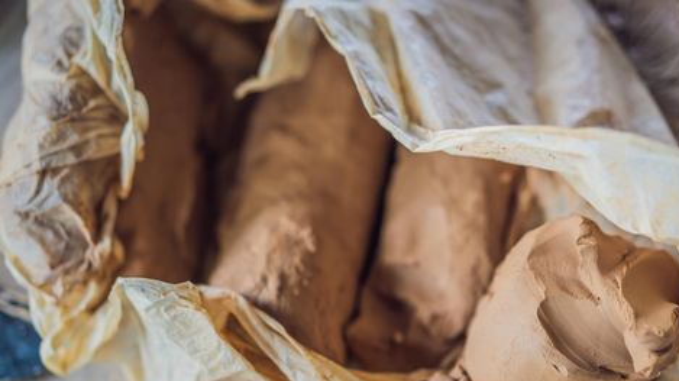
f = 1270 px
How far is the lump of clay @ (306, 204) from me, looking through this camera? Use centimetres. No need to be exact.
82 cm, roughly.
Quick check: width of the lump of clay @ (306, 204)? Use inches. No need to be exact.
Roughly 4 in.
